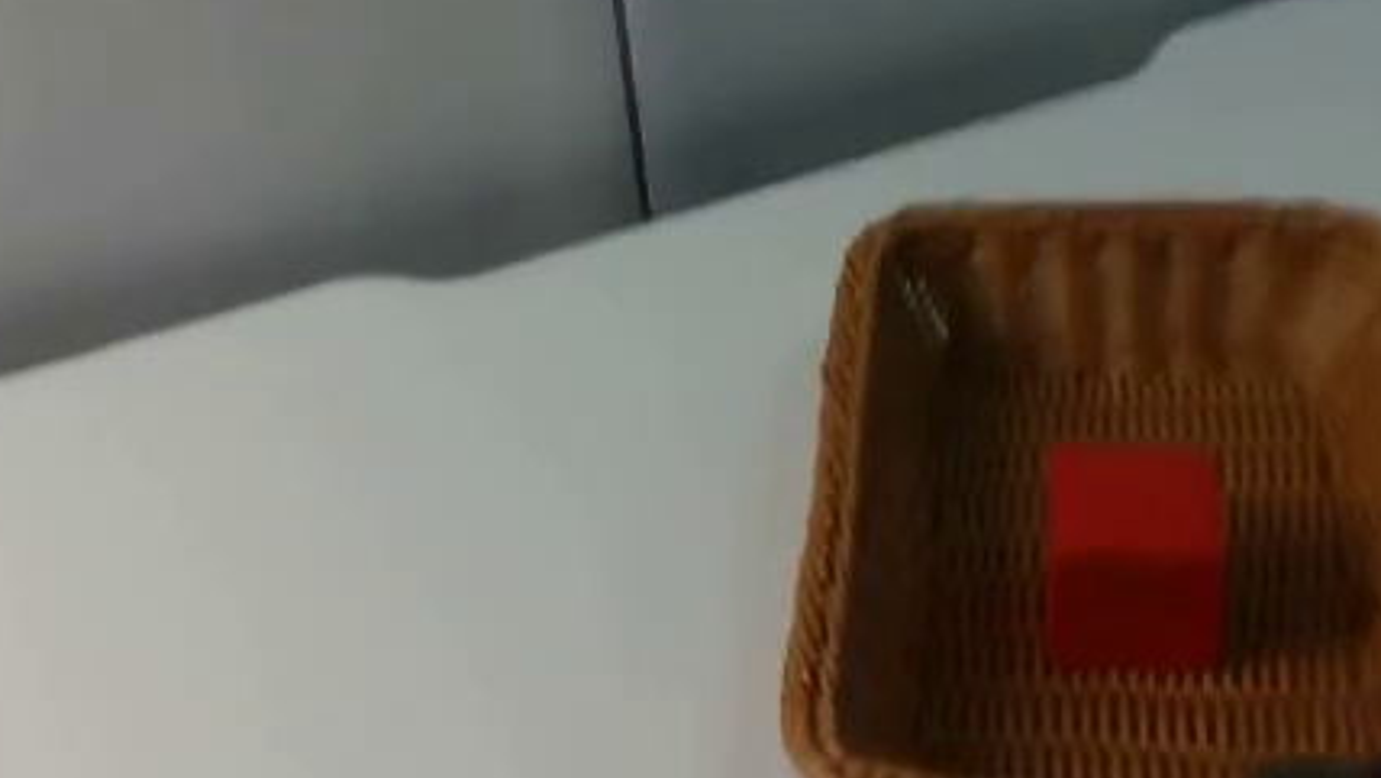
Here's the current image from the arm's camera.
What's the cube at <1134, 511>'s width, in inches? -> To fit around the cube at <1134, 511>, the fingers should spread 2.0 in.
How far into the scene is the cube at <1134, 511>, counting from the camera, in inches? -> Seen from the camera, the cube at <1134, 511> lies at a depth of 24.0 in.
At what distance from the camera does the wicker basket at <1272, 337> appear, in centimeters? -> Measured from the camera, the wicker basket at <1272, 337> is 72.0 cm away.
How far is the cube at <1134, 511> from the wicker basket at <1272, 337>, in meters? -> The 3D distance between the cube at <1134, 511> and the wicker basket at <1272, 337> comes to 0.145 m.
